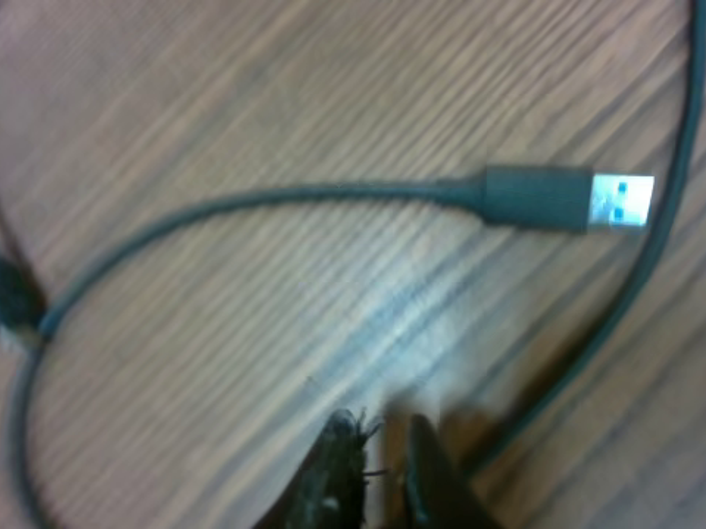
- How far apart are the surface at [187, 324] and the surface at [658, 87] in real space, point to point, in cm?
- Approx. 13.4 cm
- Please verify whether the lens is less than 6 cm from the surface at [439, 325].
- No
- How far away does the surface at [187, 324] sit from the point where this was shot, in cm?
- Approx. 13.4 cm
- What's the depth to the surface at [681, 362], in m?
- Approx. 0.096 m
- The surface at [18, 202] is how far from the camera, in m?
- Approx. 0.161 m
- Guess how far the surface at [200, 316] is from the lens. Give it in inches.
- Approx. 5.2 in
